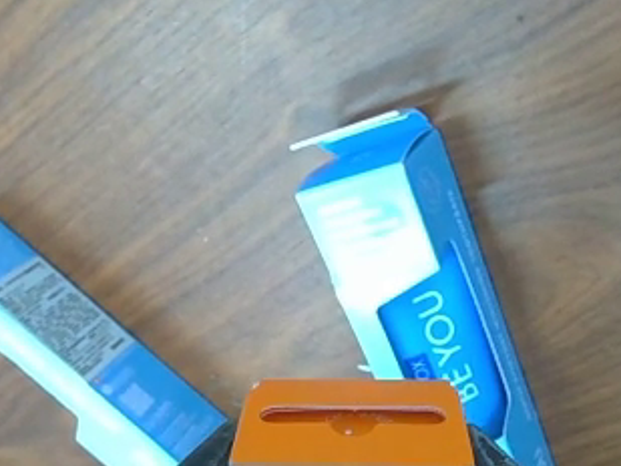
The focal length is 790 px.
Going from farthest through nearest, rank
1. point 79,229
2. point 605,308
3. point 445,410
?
point 79,229
point 605,308
point 445,410

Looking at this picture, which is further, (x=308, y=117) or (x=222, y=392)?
(x=222, y=392)

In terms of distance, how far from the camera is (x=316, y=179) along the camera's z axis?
0.788 feet

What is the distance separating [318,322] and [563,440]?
101 mm

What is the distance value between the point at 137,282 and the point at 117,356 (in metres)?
0.032

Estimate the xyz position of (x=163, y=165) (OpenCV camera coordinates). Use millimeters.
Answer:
(-53, -24, 298)

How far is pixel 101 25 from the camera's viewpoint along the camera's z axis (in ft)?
0.931

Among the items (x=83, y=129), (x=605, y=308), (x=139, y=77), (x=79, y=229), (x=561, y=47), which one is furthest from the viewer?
(x=79, y=229)

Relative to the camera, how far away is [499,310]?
0.856 ft

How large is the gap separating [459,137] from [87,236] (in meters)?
0.162

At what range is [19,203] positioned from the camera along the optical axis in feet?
1.104

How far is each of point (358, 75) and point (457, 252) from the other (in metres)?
0.063

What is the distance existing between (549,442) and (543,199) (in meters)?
0.095

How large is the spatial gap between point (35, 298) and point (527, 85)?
210mm

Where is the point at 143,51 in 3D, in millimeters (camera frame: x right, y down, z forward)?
(-56, -60, 281)

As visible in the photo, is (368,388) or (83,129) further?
(83,129)

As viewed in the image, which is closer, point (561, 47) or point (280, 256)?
point (561, 47)

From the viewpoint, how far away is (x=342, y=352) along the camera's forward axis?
30.1 centimetres

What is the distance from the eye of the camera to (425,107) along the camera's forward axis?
248 millimetres

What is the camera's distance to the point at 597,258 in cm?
24.4

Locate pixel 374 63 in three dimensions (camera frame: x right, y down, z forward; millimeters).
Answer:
(20, -51, 249)

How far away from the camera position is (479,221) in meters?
0.255

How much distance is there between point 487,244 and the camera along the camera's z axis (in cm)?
25.8
